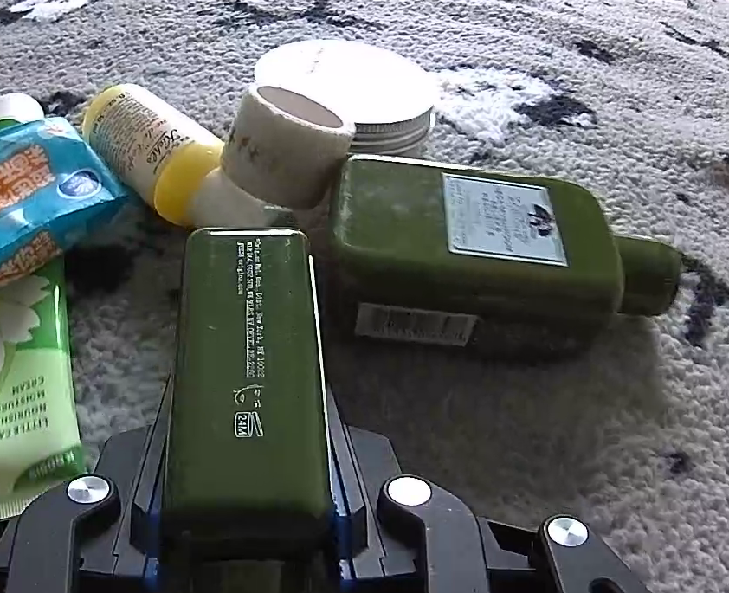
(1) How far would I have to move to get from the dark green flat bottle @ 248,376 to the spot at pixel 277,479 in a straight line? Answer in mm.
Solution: The vector from the dark green flat bottle @ 248,376 to the spot at pixel 277,479 has a length of 18 millimetres.
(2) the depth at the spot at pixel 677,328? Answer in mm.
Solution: The spot at pixel 677,328 has a depth from the camera of 159 millimetres.
